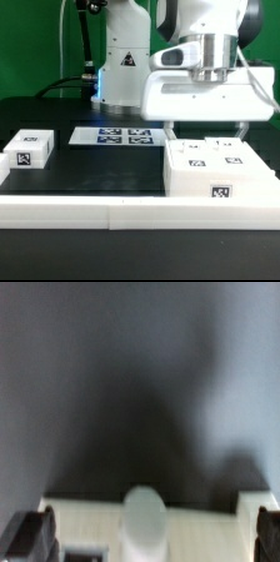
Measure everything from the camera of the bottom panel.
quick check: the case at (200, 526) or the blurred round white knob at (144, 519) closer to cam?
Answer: the blurred round white knob
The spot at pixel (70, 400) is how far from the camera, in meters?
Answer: 0.104 m
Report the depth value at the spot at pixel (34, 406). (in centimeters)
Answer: 10.5 cm
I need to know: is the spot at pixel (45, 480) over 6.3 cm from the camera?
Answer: yes
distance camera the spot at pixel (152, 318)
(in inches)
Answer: 3.7 in
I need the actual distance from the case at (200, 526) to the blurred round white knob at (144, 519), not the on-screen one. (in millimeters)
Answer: 53 mm
